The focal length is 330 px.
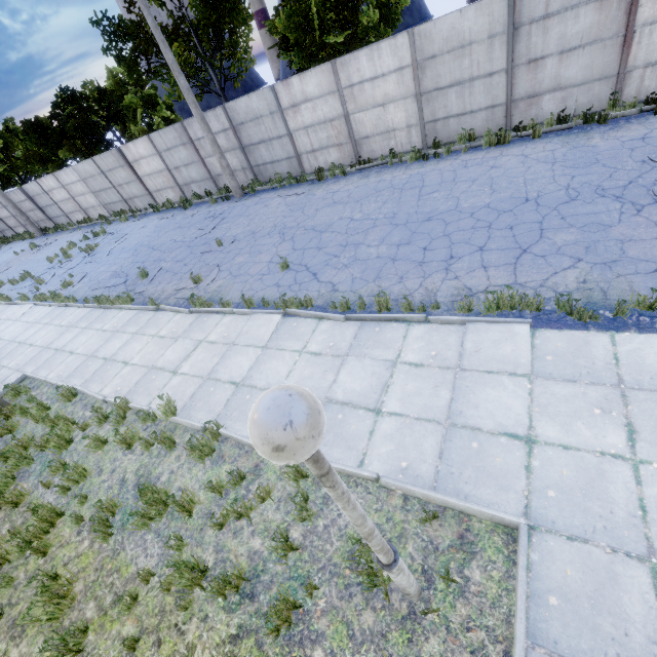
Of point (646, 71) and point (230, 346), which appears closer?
point (230, 346)

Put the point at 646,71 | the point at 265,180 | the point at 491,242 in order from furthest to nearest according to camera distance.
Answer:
1. the point at 265,180
2. the point at 646,71
3. the point at 491,242

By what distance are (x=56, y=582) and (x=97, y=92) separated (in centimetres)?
3129

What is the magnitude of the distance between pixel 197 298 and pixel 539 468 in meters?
8.63

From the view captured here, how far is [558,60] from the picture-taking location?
999 cm

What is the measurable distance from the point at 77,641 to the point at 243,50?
21.8m

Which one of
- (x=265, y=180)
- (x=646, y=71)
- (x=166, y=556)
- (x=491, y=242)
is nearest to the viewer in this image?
(x=166, y=556)

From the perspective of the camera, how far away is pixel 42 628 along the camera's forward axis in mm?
4395

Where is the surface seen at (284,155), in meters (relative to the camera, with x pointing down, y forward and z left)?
(-8.24, 15.65, 2.08)

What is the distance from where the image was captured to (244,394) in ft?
20.9

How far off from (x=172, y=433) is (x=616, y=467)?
21.9ft

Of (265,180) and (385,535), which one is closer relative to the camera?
(385,535)

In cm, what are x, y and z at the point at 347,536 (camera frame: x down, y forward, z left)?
(254, 402, -23)

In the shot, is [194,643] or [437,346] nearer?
[194,643]

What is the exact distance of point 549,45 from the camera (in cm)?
987

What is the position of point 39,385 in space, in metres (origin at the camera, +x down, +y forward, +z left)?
(1.61, 9.30, 8.19)

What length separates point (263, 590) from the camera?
389cm

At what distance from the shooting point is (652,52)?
9164mm

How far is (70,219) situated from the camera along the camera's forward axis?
27188 mm

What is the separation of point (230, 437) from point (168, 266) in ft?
31.5

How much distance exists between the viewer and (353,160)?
572 inches

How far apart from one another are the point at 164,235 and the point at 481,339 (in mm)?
15927

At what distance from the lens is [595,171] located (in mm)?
8016
